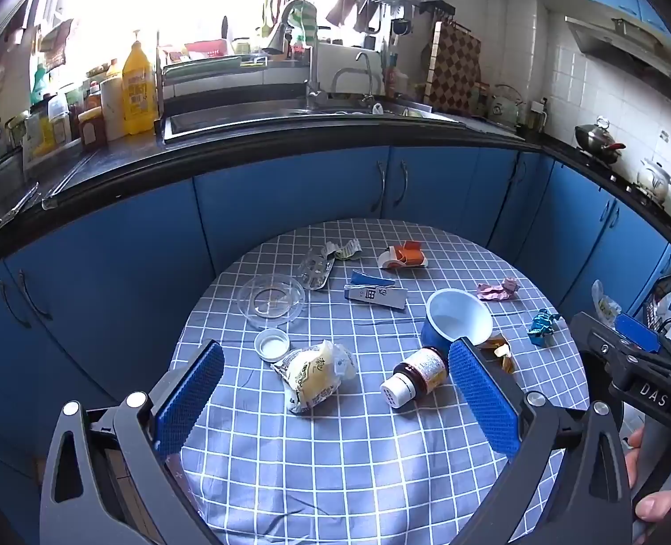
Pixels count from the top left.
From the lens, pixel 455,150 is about 610 millimetres away.
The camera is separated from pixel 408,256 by 402 millimetres.
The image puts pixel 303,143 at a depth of 395 millimetres.
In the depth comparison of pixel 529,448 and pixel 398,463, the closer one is pixel 529,448.
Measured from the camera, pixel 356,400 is 260 millimetres away.
